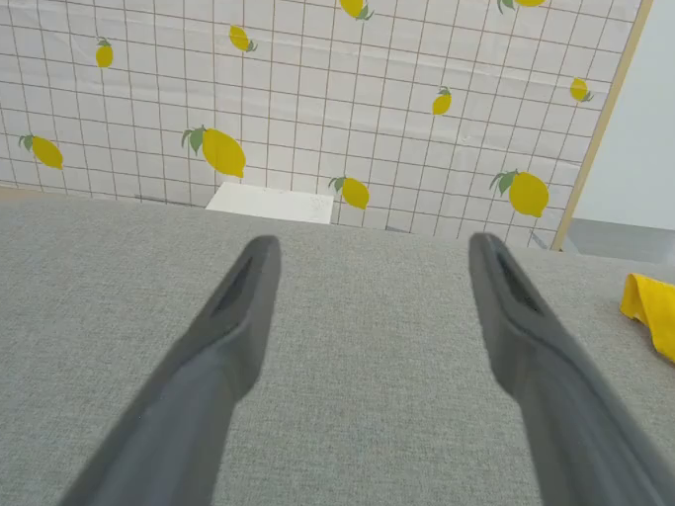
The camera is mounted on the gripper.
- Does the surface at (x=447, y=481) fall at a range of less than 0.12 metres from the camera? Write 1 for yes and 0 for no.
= 0
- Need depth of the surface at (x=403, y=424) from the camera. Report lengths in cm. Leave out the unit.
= 25.5
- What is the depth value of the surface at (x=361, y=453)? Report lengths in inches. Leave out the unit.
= 9.4
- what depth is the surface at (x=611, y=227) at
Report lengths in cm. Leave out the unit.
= 117.7
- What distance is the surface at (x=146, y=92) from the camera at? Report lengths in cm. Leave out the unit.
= 87.1
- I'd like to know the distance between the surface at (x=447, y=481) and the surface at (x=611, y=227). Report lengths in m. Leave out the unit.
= 1.147
